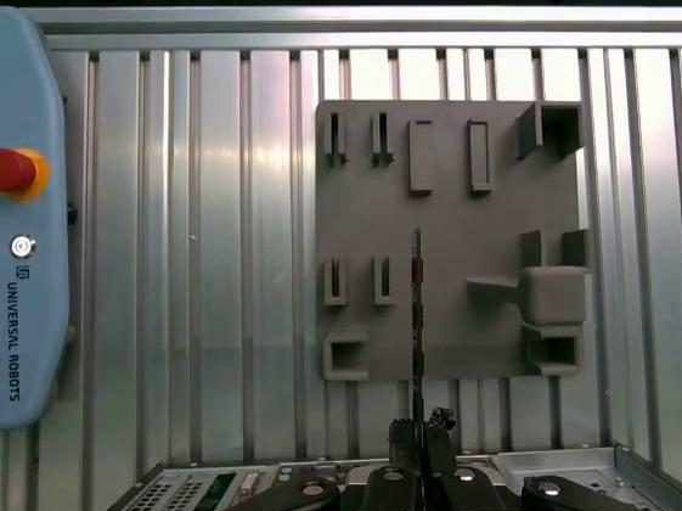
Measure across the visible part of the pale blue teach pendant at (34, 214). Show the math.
Physical size ≈ 27.7 cm
Edge pixels: (34, 24), (34, 421)
Size in pixels = 421 - 24 = 397 px
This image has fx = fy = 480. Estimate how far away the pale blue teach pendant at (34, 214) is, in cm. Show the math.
Depth = focal length · physical size / size in pixels = 480 · 27.7 / 397 = 33.5 cm
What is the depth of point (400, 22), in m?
0.392
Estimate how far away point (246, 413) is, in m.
0.363
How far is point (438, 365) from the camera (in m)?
0.369
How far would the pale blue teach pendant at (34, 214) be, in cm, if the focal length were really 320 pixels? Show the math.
Depth = focal length · physical size / size in pixels = 320 · 27.7 / 397 = 22.3 cm
